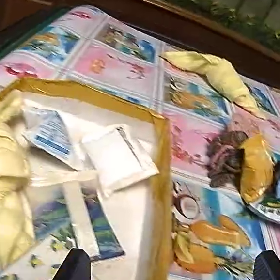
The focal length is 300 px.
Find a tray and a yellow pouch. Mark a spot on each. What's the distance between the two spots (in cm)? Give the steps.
Tray: at (161, 205), depth ≈ 24.3 cm
Yellow pouch: at (257, 166), depth ≈ 33.5 cm
Offset in the image plane ≈ 11.4 cm
Depth offset = 33.5 - 24.3 = 9.2 cm
Distance = √(offset in the image plane² + depth offset²) = √(11.4² + 9.2²) = 14.6 cm
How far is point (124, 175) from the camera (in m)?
0.272
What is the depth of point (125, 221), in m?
0.260
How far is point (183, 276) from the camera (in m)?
0.248
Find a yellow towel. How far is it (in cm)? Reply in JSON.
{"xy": [218, 75], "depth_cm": 55.1}
